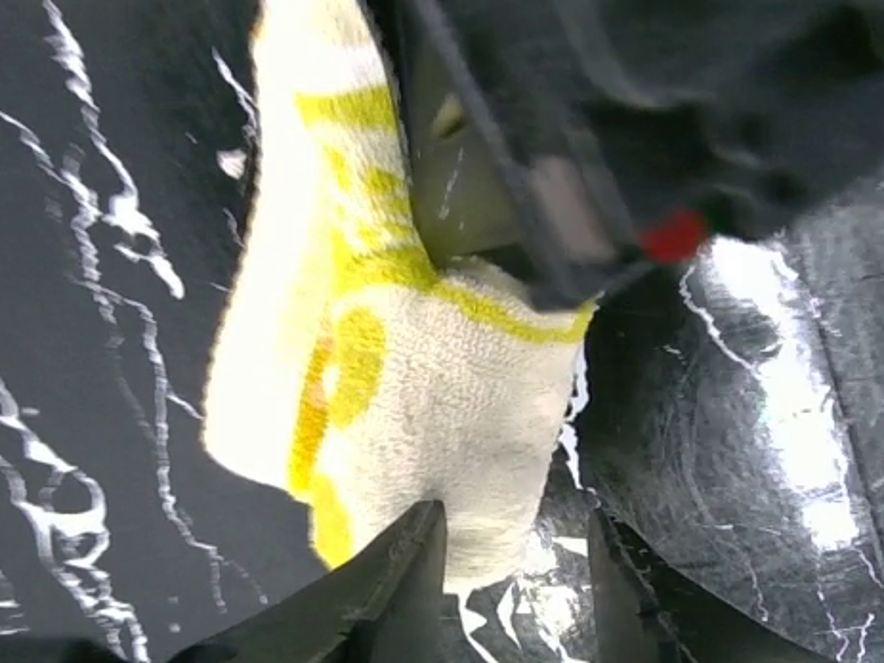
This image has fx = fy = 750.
How far does the yellow towel at (390, 373) sit to either side of the jaws?
a: left by 1 inch
b: right by 1 inch

a

